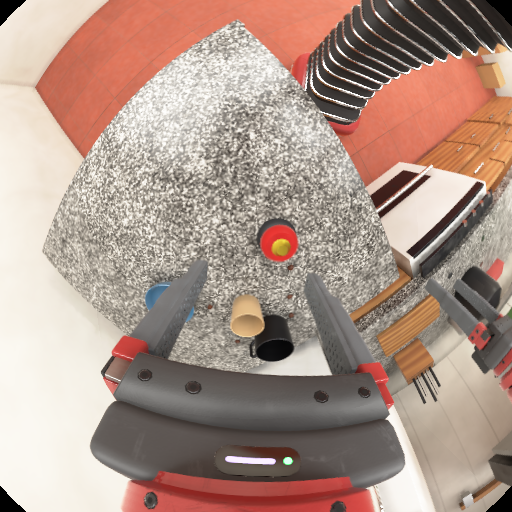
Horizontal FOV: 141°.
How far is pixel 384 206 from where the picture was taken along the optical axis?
962 millimetres

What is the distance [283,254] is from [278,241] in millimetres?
31

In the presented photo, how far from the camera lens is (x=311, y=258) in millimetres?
567

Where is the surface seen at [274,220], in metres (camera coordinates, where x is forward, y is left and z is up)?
(0.499, -0.045, 0.087)

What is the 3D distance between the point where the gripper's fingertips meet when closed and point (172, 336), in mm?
90

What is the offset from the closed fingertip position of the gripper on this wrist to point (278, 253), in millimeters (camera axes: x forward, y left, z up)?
(295, -50, 22)

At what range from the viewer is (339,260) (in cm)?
57.8

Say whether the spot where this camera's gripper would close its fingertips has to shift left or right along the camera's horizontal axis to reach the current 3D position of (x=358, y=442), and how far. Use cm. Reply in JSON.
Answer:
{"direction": "right", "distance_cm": 2.5}

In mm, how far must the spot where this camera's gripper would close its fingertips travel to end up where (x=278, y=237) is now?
307

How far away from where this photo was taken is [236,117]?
15.39 inches

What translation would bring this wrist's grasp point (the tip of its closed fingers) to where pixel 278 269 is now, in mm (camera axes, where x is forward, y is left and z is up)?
(407, -62, -21)

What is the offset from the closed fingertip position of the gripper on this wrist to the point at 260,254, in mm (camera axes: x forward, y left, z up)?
(382, -11, 21)

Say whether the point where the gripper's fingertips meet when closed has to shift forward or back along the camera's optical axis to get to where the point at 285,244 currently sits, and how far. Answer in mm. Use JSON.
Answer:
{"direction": "forward", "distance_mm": 293}

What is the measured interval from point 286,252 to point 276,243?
30 mm

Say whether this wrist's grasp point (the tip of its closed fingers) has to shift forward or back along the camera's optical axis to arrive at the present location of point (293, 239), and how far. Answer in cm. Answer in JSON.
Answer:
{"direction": "forward", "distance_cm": 30.2}

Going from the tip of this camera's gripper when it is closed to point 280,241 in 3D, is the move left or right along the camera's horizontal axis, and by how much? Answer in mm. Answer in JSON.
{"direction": "right", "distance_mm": 54}

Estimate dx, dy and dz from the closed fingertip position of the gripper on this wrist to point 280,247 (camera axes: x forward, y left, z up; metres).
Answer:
(0.289, -0.053, 0.035)

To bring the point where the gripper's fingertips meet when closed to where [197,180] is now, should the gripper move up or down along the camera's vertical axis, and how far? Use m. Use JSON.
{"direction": "up", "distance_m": 0.193}

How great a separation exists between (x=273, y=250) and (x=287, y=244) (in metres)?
0.035

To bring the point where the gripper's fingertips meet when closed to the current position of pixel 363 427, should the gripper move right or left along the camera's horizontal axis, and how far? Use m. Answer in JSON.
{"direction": "right", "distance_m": 0.028}
